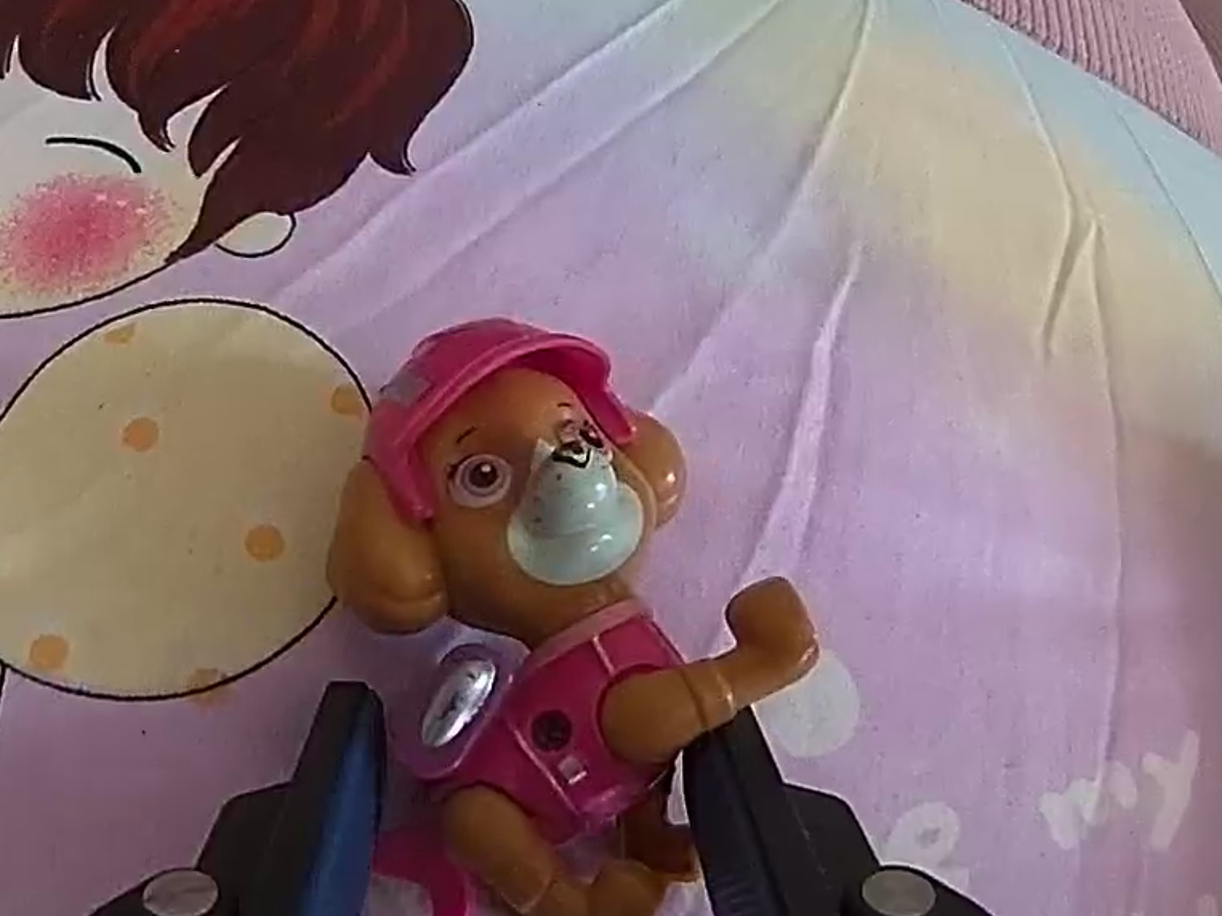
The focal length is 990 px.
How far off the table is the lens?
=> Approx. 126 millimeters.
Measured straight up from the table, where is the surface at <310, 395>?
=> Approx. 0 millimeters.
